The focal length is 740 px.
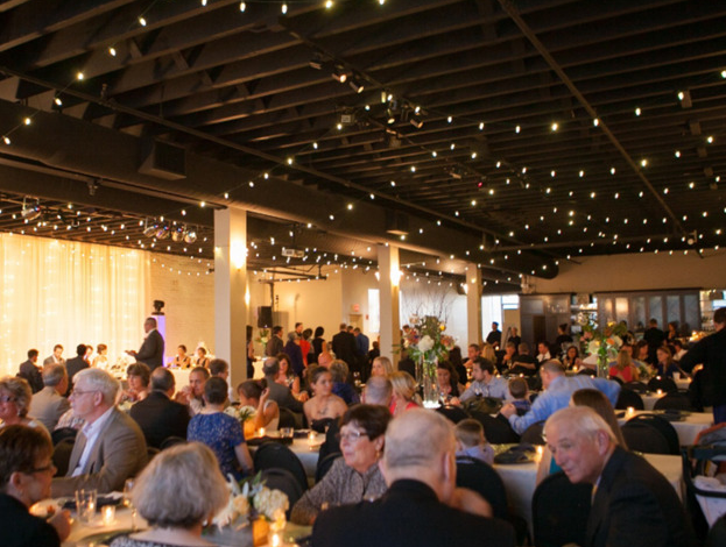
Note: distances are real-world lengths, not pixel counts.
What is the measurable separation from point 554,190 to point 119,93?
831 cm

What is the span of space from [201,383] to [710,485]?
4.79 meters

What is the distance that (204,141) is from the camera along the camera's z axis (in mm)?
9863

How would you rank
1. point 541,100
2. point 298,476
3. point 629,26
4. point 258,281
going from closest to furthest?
point 298,476
point 629,26
point 541,100
point 258,281

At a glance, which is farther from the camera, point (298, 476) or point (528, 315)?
point (528, 315)

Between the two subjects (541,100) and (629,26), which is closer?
(629,26)

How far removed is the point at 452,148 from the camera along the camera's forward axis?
1009 centimetres

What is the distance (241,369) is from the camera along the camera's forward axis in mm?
11413

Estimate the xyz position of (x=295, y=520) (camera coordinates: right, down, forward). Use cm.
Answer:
(-31, 114, 338)

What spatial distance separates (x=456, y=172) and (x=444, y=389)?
13.2 feet

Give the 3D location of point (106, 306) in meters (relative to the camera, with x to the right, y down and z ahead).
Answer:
(-6.74, 0.88, 18.95)

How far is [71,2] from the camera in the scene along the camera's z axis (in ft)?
17.8

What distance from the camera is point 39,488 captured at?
2.66 m

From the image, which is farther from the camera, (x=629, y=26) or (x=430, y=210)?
(x=430, y=210)

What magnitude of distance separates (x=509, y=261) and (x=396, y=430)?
21.5 meters

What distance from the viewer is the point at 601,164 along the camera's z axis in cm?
1140

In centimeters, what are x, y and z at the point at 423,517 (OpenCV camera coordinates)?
(15, 63, 193)

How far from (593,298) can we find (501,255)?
535 cm

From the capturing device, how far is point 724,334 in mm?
6389

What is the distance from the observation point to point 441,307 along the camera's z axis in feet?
93.0

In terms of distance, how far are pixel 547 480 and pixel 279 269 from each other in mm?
21501

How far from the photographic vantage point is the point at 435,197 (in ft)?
46.5

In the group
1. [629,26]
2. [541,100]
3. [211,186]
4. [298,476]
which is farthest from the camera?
[211,186]
